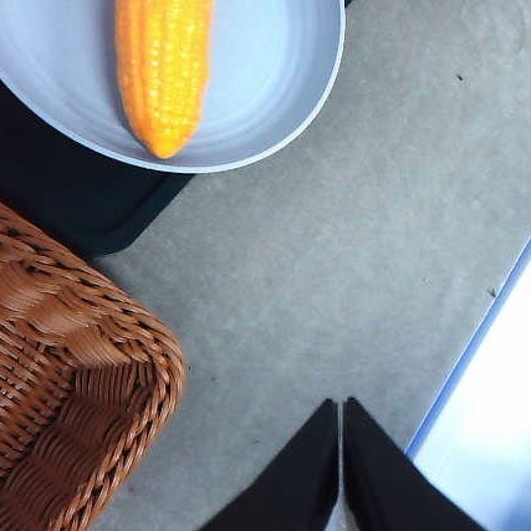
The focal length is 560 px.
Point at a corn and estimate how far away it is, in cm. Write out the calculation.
Location: (164, 15)
Endpoints: (117, 68), (209, 68)
Span in pixels = 209 - 117 = 92 px
True span ≈ 4.4 cm
Depth = focal length * true span / span in pixels = 560 * 4.4 / 92 = 26.8 cm
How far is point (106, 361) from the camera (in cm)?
27.2
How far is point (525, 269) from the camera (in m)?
0.444
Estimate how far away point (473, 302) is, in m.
0.423
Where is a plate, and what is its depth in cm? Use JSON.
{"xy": [42, 34], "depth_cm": 29.2}
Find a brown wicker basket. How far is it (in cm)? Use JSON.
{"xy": [60, 377], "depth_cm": 28.7}
